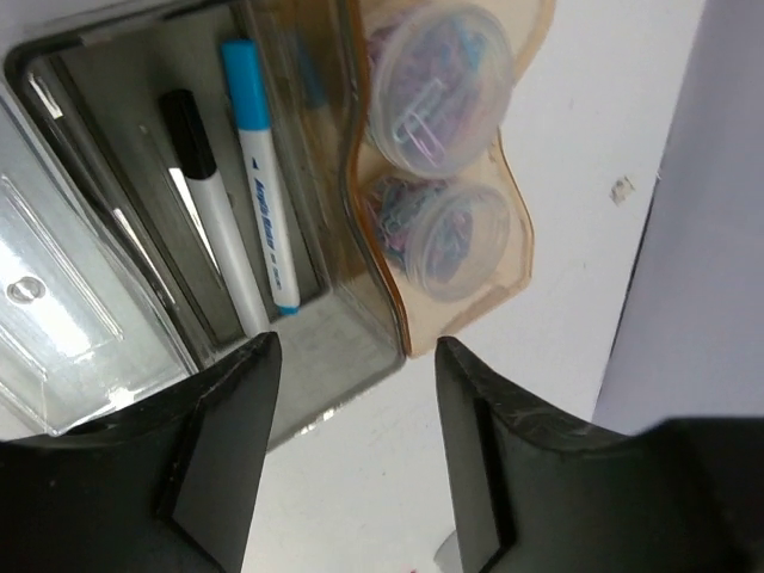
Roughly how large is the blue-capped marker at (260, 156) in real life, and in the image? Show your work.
Real span ~ 12.2 cm
Endpoints: (236, 41), (294, 313)
Span in the image = sqrt((294 - 236)**2 + (313 - 41)**2) = 278 px
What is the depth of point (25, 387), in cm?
19.2
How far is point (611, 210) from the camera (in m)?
0.388
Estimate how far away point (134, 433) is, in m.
0.070
